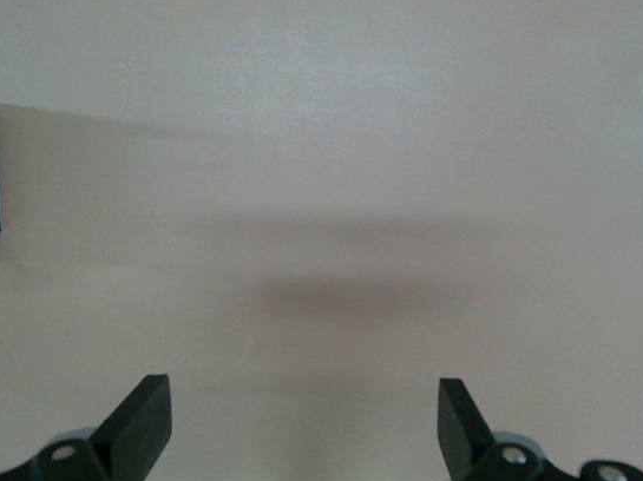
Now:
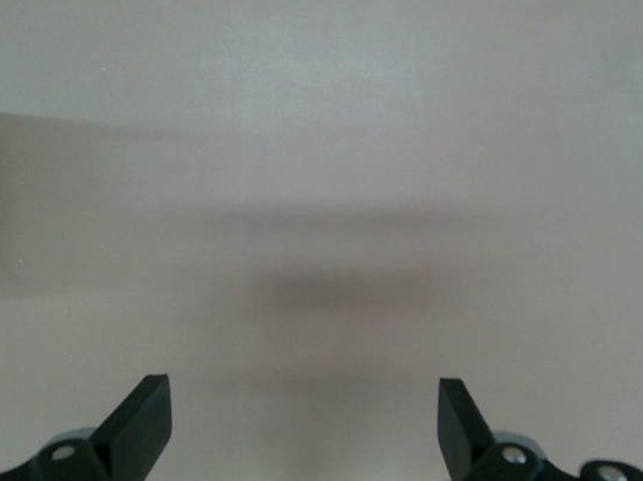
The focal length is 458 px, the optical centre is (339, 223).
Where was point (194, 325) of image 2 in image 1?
[200, 322]
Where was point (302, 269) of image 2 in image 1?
[310, 269]
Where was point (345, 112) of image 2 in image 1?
[357, 116]
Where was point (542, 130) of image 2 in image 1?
[548, 139]
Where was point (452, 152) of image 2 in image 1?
[460, 158]
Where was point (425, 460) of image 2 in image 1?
[425, 461]
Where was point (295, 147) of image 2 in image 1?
[307, 149]
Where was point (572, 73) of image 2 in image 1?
[579, 85]
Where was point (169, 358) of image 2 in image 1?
[172, 358]
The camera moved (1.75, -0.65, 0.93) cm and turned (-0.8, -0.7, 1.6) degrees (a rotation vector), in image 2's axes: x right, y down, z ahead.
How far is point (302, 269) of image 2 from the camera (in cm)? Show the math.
In image 1: (310, 269)
Lens distortion: small
Corrected for the turn = (310, 269) rotated by (0.8, 0.7, -1.6) degrees = (317, 263)
Parallax in x = 317 - 302 = 15 px
Pixels from centre = 317 - 339 = -22 px
Depth = (focal length · move right - pixels from centre · move ahead) / parallax = (458 · 1.75 - (-22) · 0.93) / 15 = (801.5 - (-20.46)) / 15 = 821.96 / 15 = 54.8 cm
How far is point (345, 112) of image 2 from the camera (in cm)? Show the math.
In image 1: (357, 116)
Lens distortion: small
Corrected for the turn = (357, 116) rotated by (0.8, 0.7, -1.6) degrees = (360, 109)
Parallax in x = 360 - 345 = 15 px
Pixels from centre = 360 - 339 = 21 px
Depth = (focal length · move right - pixels from centre · move ahead) / parallax = (458 · 1.75 - 21 · 0.93) / 15 = (801.5 - 19.53) / 15 = 781.97 / 15 = 52.1 cm
